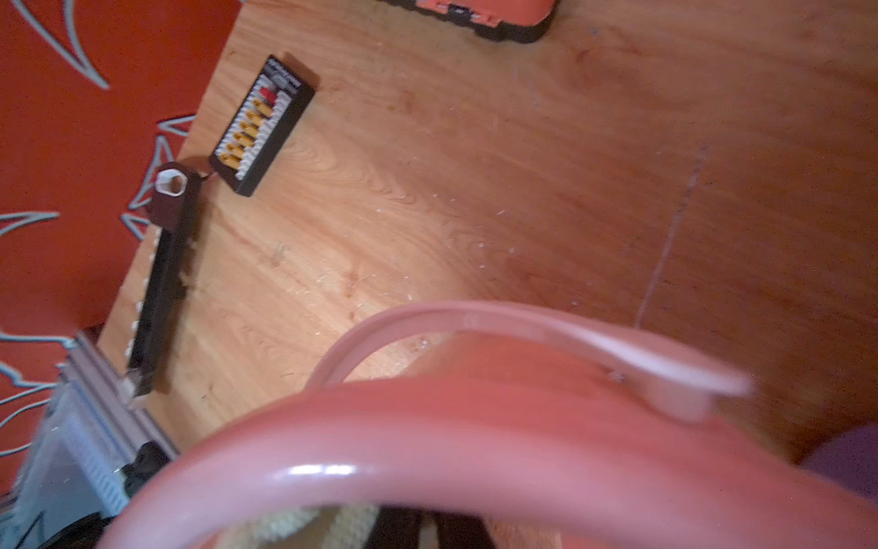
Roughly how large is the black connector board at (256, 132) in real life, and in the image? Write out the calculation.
Actual size ≈ 14.5 cm
Endpoints: (226, 182), (293, 72)
Size in the image = √((293 - 226)² + (182 - 72)²) = 129 px
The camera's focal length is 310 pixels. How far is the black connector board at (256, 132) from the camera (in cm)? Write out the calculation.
Depth = focal length · actual size / size in the image = 310 · 14.5 / 129 = 34.8 cm
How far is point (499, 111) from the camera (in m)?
0.284
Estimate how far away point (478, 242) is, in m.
0.281
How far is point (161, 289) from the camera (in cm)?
38.5
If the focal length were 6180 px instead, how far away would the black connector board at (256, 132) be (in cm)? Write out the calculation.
Depth = focal length · actual size / size in the image = 6180 · 14.5 / 129 = 694.7 cm
